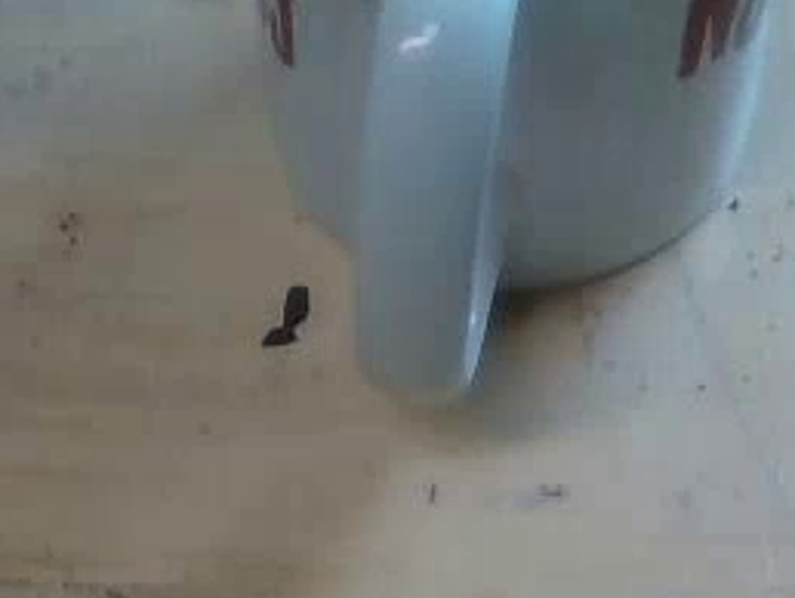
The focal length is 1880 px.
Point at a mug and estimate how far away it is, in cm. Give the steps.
Pixel: (605, 53)
Edges: (269, 70), (759, 70)
Span in pixels = 759 - 269 = 490 px
Actual span ≈ 7.3 cm
Depth = focal length · actual span / span in pixels = 1880 · 7.3 / 490 = 28.0 cm
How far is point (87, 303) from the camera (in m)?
0.311
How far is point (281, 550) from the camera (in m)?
0.281
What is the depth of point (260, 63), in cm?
30.4
